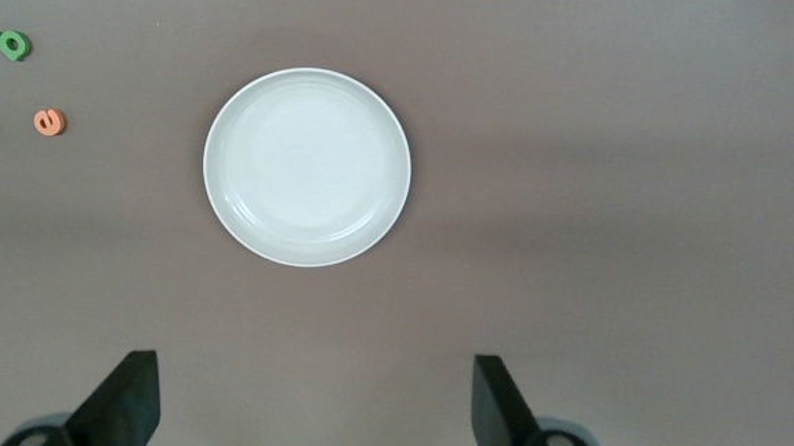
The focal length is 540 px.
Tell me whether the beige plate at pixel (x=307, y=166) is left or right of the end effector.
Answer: left
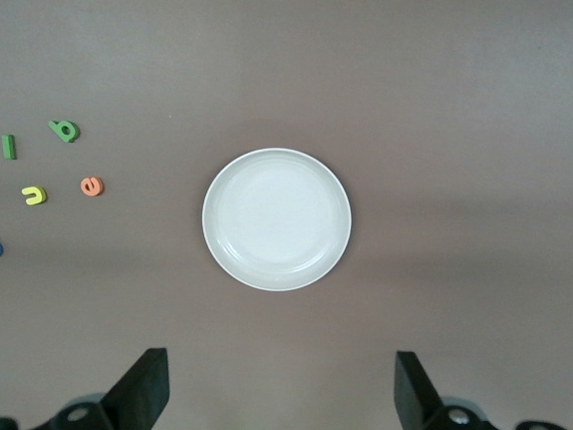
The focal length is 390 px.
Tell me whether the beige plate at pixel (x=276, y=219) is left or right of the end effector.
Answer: left
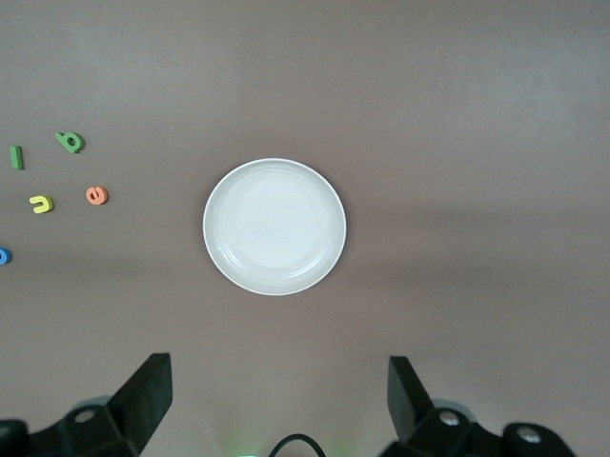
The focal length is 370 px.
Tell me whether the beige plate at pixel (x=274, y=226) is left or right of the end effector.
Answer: left
